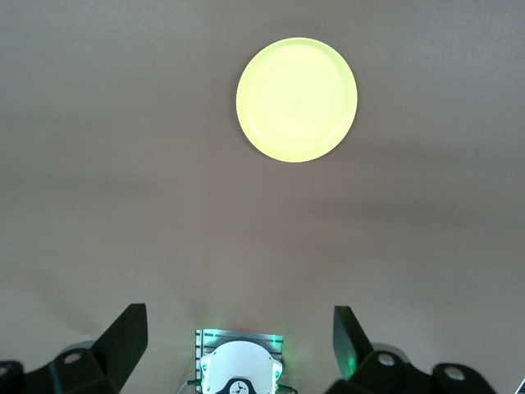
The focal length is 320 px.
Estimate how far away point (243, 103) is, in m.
0.49
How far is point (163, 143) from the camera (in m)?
0.53
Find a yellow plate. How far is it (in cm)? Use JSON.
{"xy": [296, 90], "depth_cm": 49.1}
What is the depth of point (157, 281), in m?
0.65
